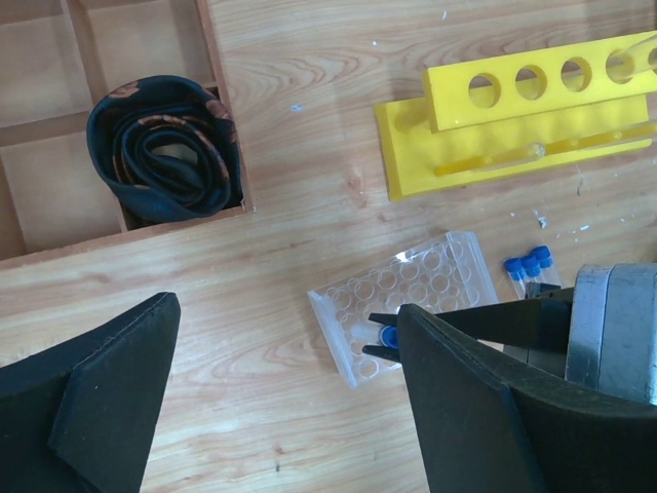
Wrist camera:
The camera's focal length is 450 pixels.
Query: Teleop here, how wide is the dark strap at pixel x=160, y=112 so I can set the jaws in m? Round it. Tell me briefly.
Result: Just about 0.09 m.
Query: what is distance of the dark strap at pixel x=160, y=112 to the camera
In m, please. Round it. Tell me briefly.
Result: Close to 0.27 m.
